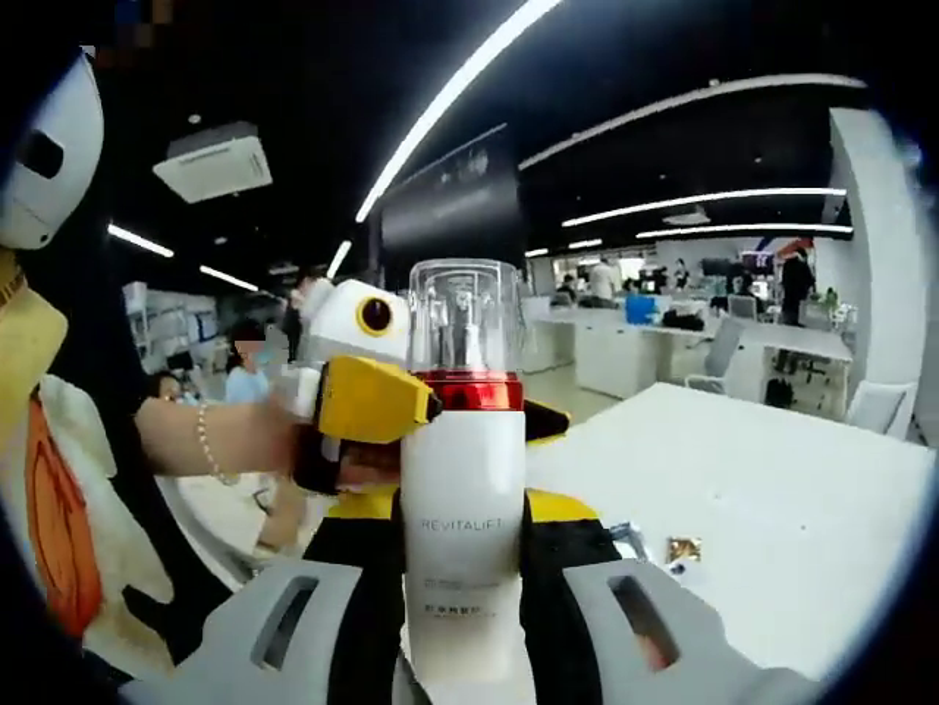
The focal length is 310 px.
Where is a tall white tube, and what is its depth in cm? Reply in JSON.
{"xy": [464, 461], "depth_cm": 8.3}
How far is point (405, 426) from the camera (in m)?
0.080
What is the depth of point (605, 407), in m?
2.659
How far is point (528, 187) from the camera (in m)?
3.818
